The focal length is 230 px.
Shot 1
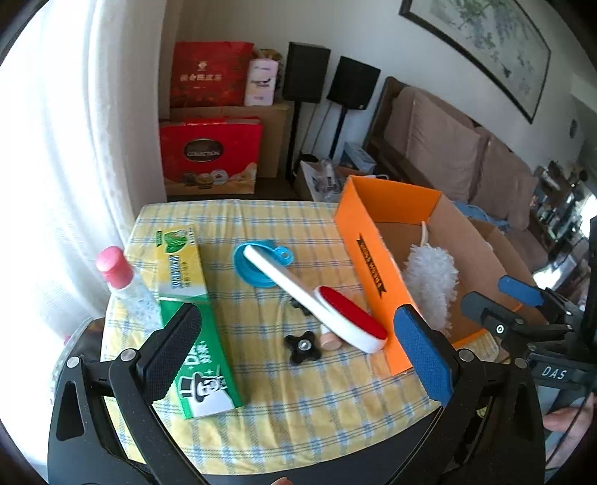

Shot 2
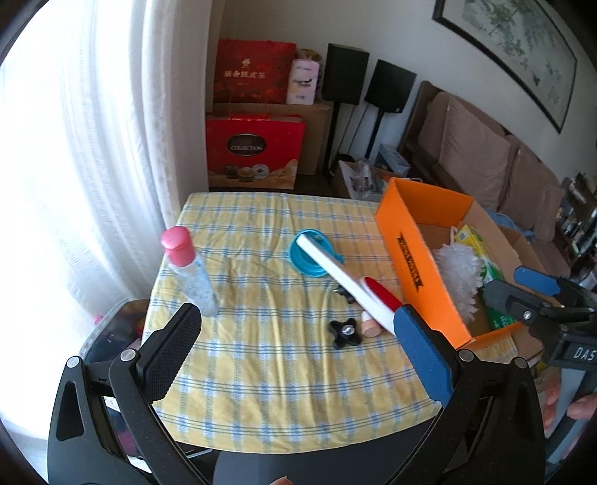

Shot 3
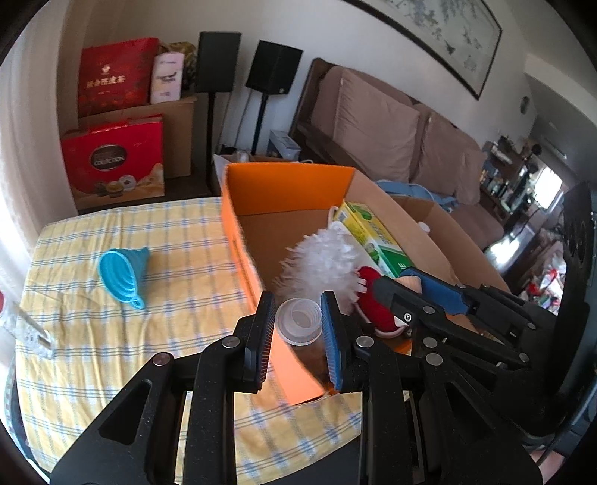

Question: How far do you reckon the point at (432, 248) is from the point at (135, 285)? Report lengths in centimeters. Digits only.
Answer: 38.3

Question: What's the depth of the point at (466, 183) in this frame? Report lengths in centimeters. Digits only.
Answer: 140.5

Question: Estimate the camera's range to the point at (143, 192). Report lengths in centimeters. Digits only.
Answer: 55.6

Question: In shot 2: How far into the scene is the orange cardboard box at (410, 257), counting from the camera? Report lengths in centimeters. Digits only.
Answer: 29.7

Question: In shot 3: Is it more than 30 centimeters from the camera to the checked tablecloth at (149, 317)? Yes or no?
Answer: no

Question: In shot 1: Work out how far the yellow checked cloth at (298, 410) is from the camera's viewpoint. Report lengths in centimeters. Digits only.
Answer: 18.9

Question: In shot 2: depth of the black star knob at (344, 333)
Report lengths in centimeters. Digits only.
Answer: 24.6

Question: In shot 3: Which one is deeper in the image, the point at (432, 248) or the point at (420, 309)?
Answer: point at (432, 248)

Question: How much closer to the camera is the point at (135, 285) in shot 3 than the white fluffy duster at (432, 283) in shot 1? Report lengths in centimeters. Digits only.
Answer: 6.6

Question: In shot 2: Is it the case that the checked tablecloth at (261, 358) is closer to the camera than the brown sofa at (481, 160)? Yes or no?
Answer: yes

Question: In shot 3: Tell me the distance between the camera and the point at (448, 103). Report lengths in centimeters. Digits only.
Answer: 127.8

